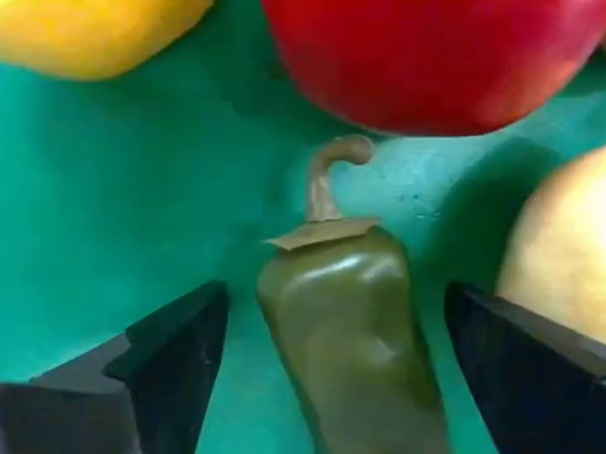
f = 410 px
Which of the point at 131,173 and the dark green pepper at pixel 349,331 is the camera farther from? The point at 131,173
Which is more close to camera, the red apple at pixel 441,57 or the point at 417,357? The red apple at pixel 441,57
Which object has the greater depth, the point at 279,158 or the point at 556,384? The point at 279,158
I'd like to know the distance between the red apple at pixel 441,57 and the dark green pepper at pixel 349,331. Report lengths in cm. 5.4 cm
Of the two, the point at 453,207 and the point at 487,375, which one is farther back? The point at 453,207
